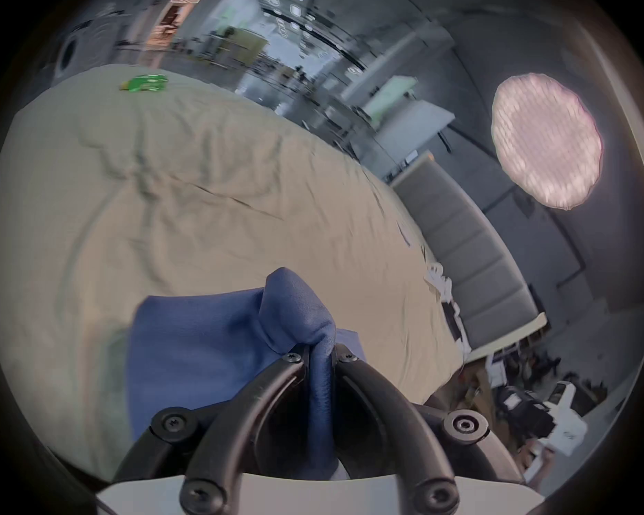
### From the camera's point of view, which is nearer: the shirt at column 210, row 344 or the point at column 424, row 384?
shirt at column 210, row 344

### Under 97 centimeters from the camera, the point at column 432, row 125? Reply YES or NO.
NO.

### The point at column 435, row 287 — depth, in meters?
0.654

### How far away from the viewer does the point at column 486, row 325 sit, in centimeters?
61.7

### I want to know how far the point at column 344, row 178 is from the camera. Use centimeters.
70.2

